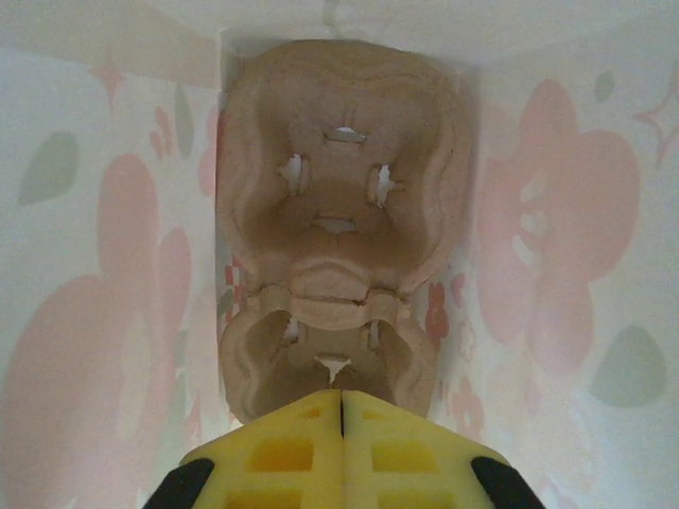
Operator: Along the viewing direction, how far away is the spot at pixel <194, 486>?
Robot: roughly 57 mm
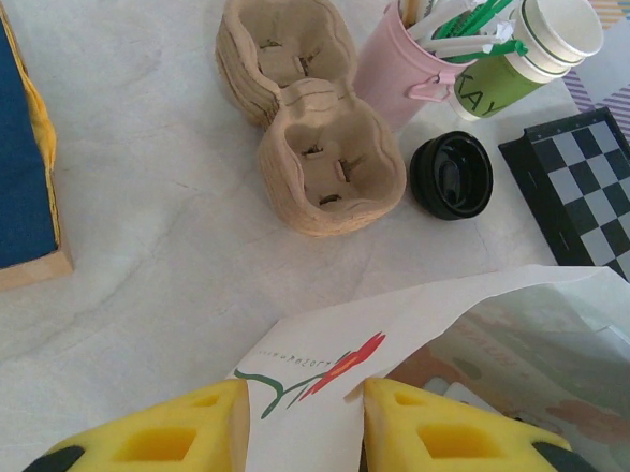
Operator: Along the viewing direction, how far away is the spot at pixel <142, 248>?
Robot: roughly 334 mm
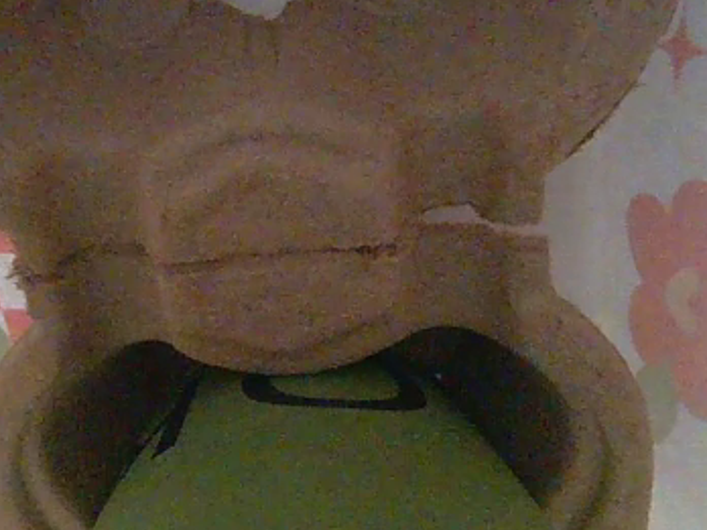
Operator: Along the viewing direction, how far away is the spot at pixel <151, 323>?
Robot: roughly 107 mm
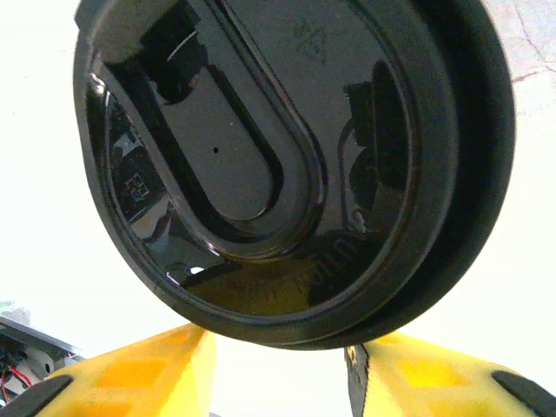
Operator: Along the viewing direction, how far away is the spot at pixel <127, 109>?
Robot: roughly 74 mm
